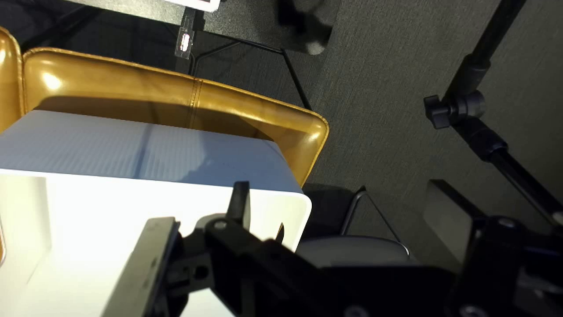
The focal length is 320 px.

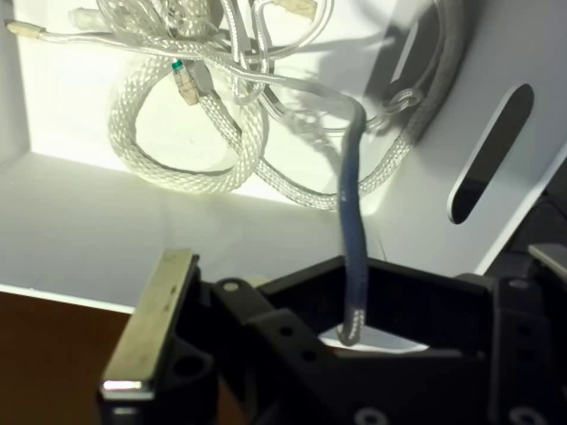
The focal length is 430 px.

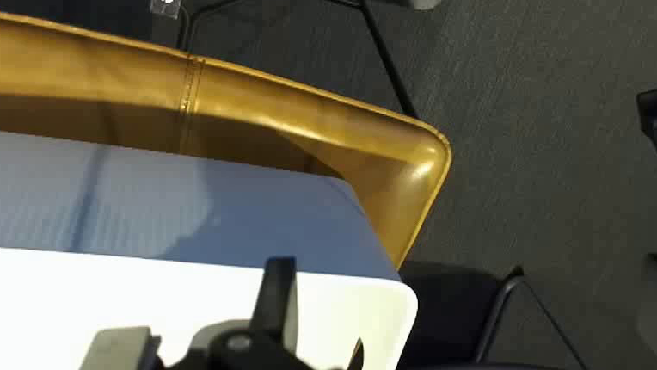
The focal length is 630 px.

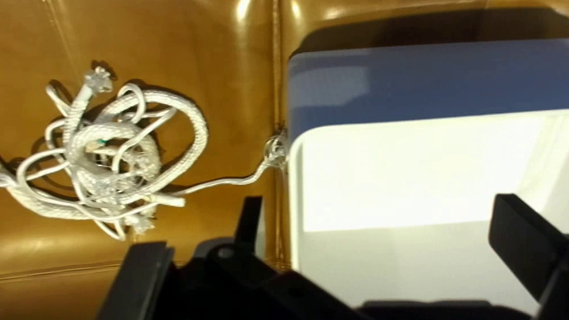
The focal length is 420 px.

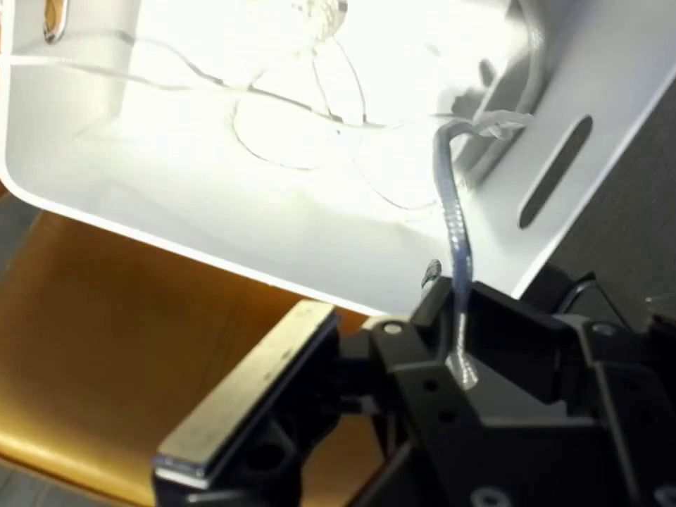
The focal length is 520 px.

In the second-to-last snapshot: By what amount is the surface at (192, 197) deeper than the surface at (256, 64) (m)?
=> 0.11
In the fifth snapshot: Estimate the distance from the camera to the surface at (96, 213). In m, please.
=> 0.38
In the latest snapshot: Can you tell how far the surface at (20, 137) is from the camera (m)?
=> 0.37
